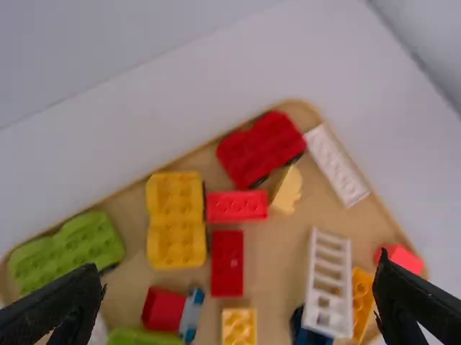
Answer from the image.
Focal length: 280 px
[INFO] longest extent of the red brick located at (228, 264) (millimeters): 64
